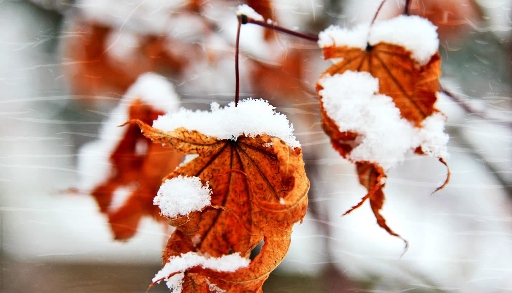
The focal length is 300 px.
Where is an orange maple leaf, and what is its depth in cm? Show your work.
Location: (393, 85)
Opposite edges: (379, 225), (414, 16)
Apparent span = √((414 - 379)² + (225 - 16)²) = 212 px
Real span ≈ 6.3 cm
Depth = focal length · real span / apparent span = 300 · 6.3 / 212 = 8.9 cm
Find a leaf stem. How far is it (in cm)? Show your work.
Location: (236, 63)
Opposite edges: (235, 106), (238, 15)
Apparent span = √((238 - 235)² + (106 - 15)²) = 91 px
Real span ≈ 2.7 cm
Depth = focal length · real span / apparent span = 300 · 2.7 / 91 = 8.9 cm
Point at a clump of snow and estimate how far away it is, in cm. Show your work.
Location: (232, 121)
Opposite edges: (155, 120), (292, 124)
Apparent span = √((292 - 155)² + (124 - 120)²) = 137 px
Real span ≈ 3.6 cm
Depth = focal length · real span / apparent span = 300 · 3.6 / 137 = 7.9 cm
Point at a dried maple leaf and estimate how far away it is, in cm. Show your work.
Location: (395, 82)
Opposite edges: (379, 225), (388, 20)
Apparent span = √((388 - 379)² + (225 - 20)²) = 205 px
Real span ≈ 6.2 cm
Depth = focal length · real span / apparent span = 300 · 6.2 / 205 = 9.1 cm
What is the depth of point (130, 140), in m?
0.11
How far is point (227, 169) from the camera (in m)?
0.08
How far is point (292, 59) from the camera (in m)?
0.11
